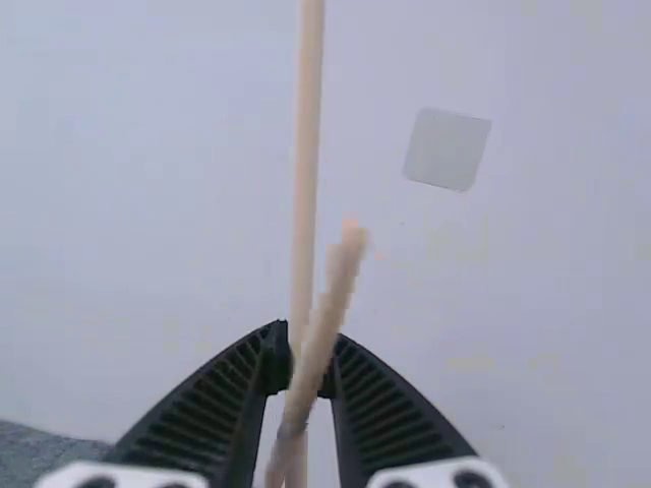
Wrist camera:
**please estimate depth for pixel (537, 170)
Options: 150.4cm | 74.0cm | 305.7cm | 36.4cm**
36.4cm

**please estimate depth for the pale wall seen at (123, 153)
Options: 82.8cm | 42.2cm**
42.2cm

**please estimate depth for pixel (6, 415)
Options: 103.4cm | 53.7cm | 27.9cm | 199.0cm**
53.7cm

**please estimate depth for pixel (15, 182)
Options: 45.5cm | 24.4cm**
45.5cm

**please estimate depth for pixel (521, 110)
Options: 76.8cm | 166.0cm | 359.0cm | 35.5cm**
35.5cm

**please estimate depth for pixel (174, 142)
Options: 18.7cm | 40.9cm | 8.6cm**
40.9cm

